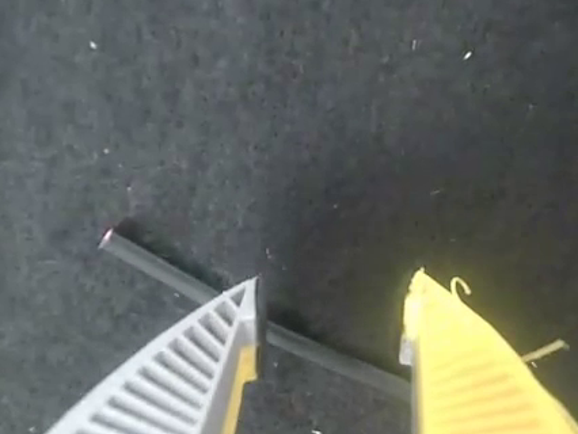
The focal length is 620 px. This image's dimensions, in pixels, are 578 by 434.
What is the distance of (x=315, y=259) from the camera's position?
136 millimetres

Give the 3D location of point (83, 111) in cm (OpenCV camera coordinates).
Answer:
(-4.2, -2.1, 12.9)

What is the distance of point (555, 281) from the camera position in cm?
13.7

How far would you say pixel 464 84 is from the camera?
0.416 ft

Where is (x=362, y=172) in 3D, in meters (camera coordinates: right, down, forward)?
(0.016, -0.009, 0.131)

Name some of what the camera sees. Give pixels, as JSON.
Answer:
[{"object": "thin black cable", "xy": [179, 282]}]

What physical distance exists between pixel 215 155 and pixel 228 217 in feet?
0.04

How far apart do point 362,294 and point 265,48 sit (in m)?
0.06

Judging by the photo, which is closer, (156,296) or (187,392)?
(187,392)

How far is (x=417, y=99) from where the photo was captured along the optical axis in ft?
0.42

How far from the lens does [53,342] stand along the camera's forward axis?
140 mm

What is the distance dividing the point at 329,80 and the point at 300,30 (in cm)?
1.1

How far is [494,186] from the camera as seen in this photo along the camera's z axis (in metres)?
0.13

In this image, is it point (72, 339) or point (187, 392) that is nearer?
point (187, 392)

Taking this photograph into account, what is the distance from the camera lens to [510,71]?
126 millimetres

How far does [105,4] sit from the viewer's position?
124mm

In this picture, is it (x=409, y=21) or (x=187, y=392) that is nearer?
(x=187, y=392)

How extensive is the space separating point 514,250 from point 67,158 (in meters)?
0.10
